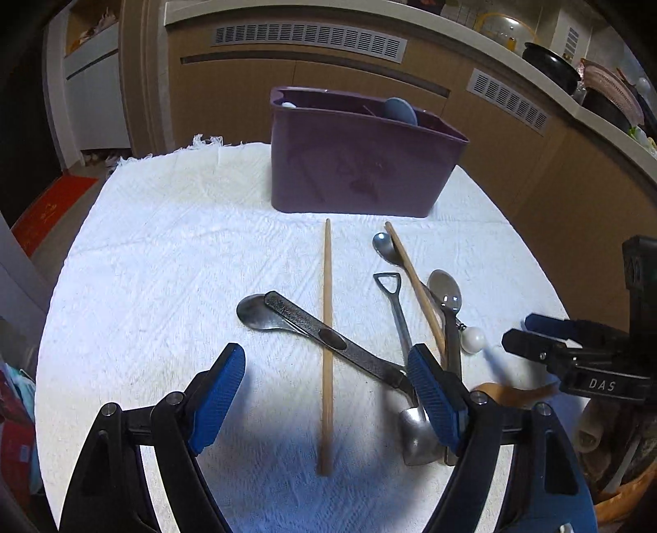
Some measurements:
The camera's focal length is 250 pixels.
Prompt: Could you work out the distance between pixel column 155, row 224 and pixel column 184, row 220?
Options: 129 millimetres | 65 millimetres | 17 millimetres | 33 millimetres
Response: 33 millimetres

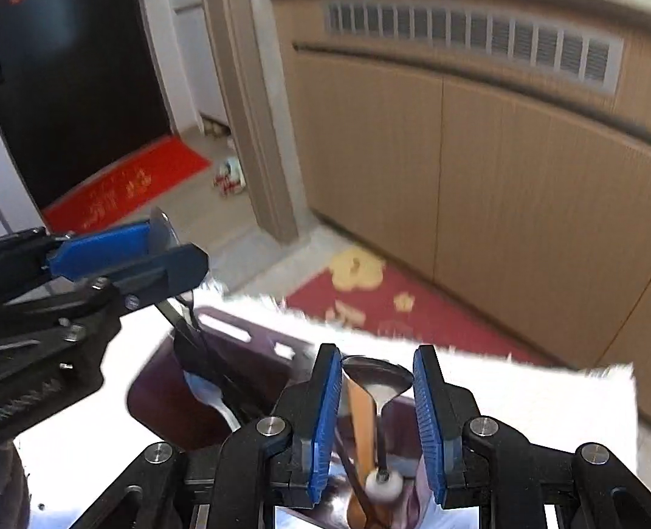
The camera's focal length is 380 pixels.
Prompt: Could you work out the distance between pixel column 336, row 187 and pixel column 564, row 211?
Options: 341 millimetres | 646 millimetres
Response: 646 millimetres

